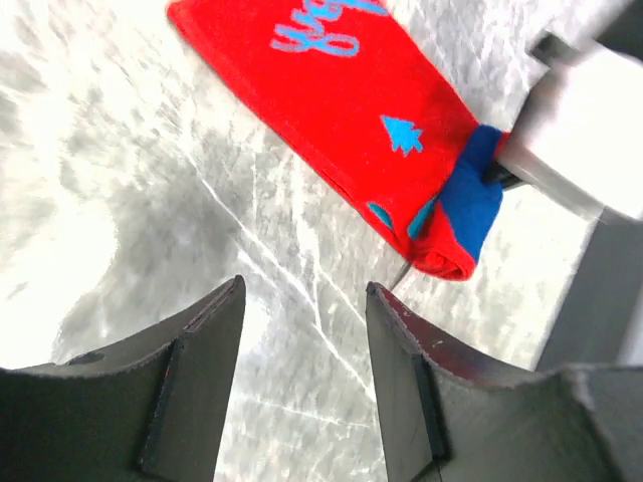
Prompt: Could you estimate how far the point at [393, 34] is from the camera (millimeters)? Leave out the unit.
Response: 285

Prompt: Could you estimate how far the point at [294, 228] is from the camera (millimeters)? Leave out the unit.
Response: 265

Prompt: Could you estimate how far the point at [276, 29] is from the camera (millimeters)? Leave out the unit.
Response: 250

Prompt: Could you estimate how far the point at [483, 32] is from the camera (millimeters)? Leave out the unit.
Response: 331

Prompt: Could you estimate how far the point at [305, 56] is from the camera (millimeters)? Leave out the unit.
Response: 259

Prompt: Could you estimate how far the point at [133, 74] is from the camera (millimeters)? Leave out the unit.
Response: 222

